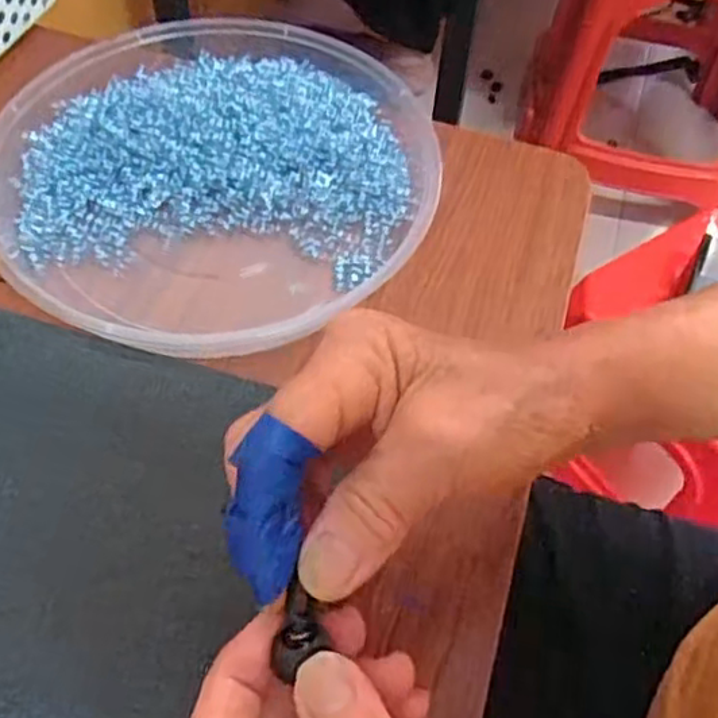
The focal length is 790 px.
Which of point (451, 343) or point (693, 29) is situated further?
point (693, 29)

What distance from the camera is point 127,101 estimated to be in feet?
1.407

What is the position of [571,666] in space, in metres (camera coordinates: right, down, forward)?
(0.128, 0.184, 0.499)

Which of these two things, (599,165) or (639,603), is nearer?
(639,603)

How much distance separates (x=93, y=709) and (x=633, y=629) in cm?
33.4

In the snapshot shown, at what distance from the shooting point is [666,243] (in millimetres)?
784

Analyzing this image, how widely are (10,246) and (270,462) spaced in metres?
0.244

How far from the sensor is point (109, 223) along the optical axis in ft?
1.348

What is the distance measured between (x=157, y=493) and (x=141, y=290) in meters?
0.116

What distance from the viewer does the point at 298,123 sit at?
0.431 m

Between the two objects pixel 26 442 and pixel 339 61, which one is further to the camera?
pixel 339 61

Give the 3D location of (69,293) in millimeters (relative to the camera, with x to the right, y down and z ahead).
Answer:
(-146, -33, 393)

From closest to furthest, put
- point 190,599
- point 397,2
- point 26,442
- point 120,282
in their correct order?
1. point 190,599
2. point 26,442
3. point 120,282
4. point 397,2

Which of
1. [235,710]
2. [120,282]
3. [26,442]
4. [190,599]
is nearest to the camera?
[235,710]

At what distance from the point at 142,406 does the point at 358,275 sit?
0.405 ft

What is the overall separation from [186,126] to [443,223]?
0.491ft

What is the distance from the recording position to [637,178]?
3.457 ft

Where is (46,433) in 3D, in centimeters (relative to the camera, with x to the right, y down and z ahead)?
(-13.7, 3.2, 34.8)

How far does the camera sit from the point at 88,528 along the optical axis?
1.069 ft

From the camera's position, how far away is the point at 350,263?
0.402 meters

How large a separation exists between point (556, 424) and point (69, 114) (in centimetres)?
33.0

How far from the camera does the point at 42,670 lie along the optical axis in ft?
0.965

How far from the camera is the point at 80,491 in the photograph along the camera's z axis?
33.4 centimetres
